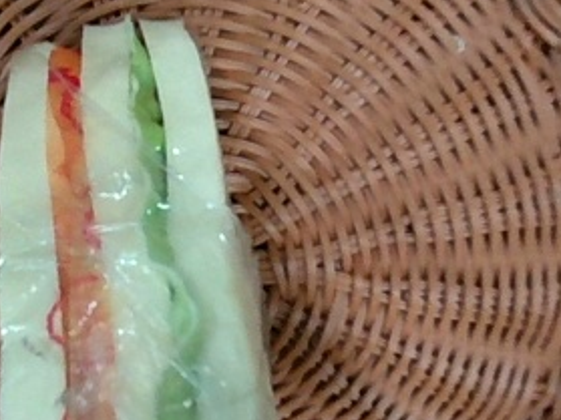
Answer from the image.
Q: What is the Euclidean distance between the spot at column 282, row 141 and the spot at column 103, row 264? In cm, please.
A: Around 7.7 centimeters.
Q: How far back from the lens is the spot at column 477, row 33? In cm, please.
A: The spot at column 477, row 33 sits about 20.7 centimeters away.
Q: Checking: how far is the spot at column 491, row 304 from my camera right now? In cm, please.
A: I'd say 21.7 centimeters.
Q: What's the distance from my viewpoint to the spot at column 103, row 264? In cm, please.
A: Approximately 15.2 centimeters.
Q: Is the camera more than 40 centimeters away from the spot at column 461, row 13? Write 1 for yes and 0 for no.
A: 0
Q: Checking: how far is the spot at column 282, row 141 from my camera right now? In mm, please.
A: Somewhere near 214 millimeters.
